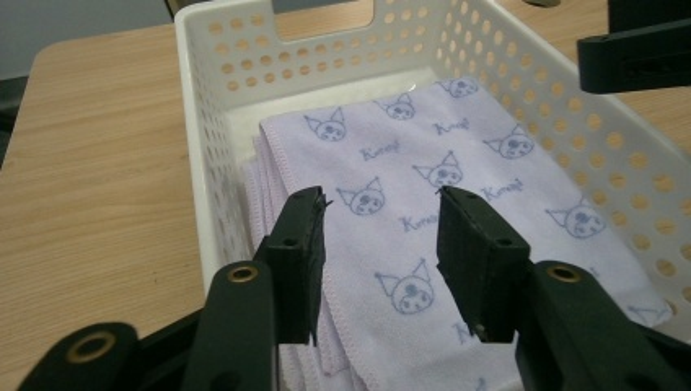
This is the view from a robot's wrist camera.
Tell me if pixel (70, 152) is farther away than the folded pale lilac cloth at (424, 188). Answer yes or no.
Yes
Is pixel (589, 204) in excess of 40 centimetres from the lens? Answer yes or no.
No
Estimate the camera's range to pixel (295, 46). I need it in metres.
Approx. 0.280 metres
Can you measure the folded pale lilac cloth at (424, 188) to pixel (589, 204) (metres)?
Approx. 0.093 metres
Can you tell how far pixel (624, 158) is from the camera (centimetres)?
Approx. 17.9 centimetres
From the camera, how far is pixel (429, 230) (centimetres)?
Approx. 19.9 centimetres
